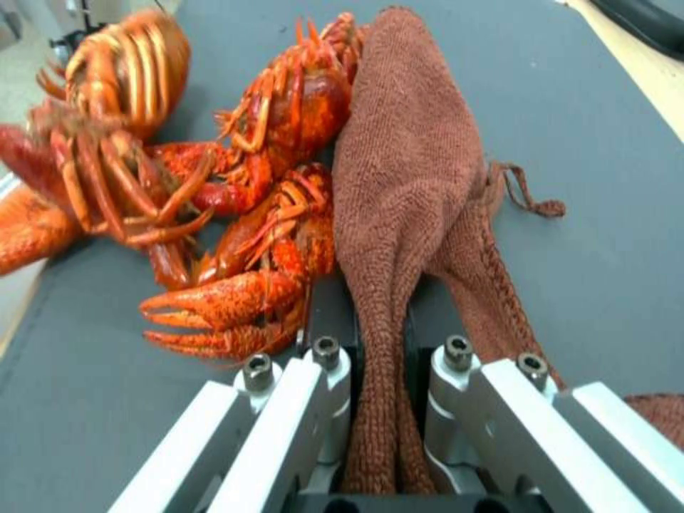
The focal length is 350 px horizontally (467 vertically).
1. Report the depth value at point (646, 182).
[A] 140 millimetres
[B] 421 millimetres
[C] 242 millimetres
C
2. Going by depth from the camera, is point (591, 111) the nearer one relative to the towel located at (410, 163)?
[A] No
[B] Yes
A
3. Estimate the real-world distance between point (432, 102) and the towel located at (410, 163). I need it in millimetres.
29 millimetres.
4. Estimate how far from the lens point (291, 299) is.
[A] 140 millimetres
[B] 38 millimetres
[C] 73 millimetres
A
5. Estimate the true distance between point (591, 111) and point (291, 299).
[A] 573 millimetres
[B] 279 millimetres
B
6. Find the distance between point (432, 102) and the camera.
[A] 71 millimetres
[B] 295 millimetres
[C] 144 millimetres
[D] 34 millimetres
C
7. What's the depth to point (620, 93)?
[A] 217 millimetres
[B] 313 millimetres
B
